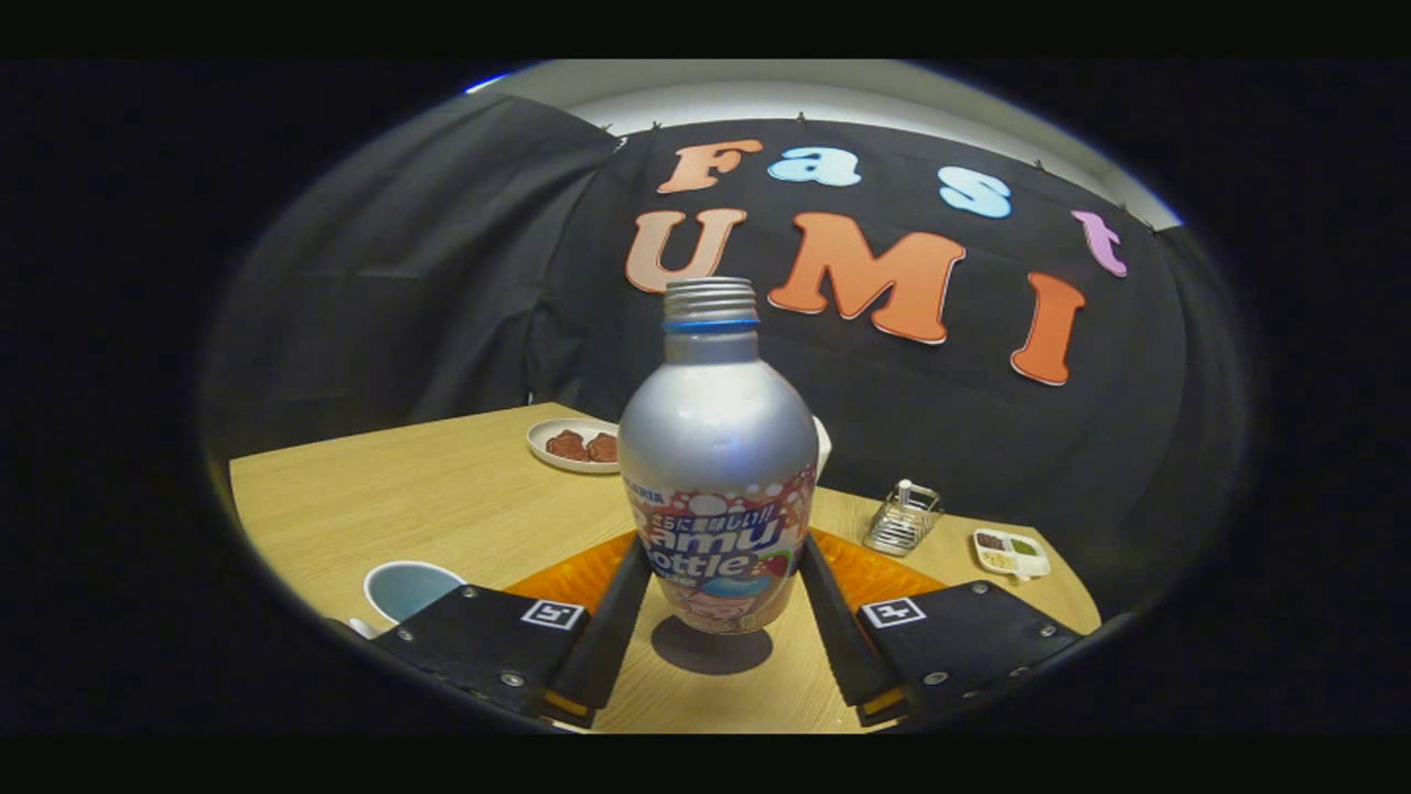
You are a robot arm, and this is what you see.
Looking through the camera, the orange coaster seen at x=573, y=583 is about 3.9 inches away.
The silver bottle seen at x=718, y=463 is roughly 2.4 inches across.
